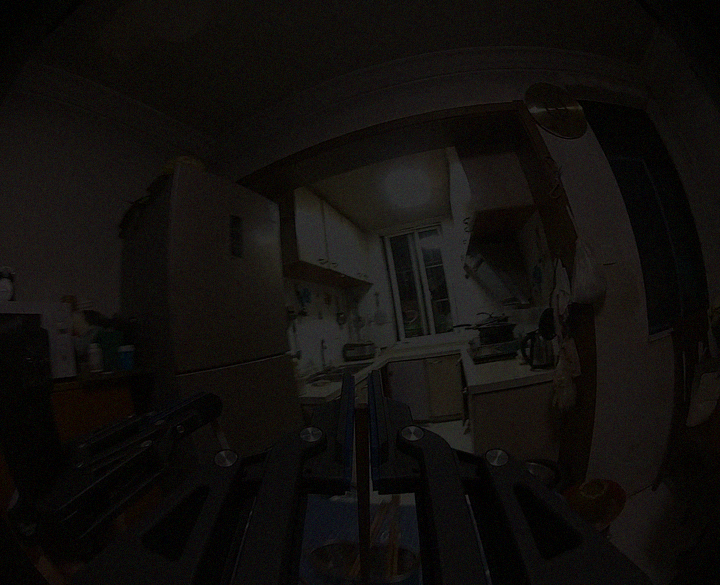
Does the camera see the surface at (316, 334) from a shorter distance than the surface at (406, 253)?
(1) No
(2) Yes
(2) Yes
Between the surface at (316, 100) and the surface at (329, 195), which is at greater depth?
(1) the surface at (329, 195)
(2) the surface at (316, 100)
(1) the surface at (329, 195)
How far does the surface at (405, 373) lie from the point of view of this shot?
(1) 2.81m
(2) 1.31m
(1) 2.81m
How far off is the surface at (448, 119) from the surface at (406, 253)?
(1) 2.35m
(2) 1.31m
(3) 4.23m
(1) 2.35m
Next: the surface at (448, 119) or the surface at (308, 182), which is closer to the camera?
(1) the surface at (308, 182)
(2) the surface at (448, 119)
(2) the surface at (448, 119)
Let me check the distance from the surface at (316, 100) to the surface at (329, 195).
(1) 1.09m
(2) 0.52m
(1) 1.09m
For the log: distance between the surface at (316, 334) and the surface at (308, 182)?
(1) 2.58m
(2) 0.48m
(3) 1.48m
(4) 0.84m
(3) 1.48m
